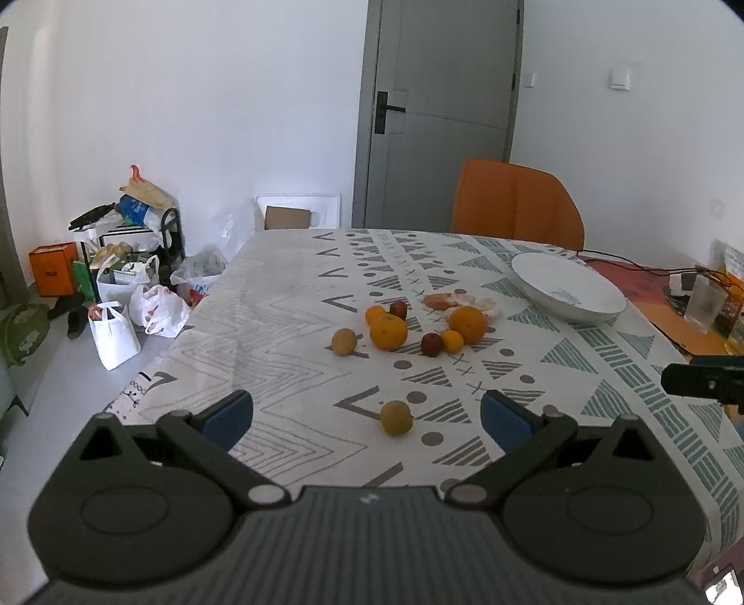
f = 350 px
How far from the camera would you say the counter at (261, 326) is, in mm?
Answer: Maybe 384 mm.
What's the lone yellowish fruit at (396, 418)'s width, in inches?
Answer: Around 1.0 in, I'd say.
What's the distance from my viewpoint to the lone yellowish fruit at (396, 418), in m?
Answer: Looks like 0.265 m.
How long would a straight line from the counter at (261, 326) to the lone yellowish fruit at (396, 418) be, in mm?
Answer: It's about 200 mm.
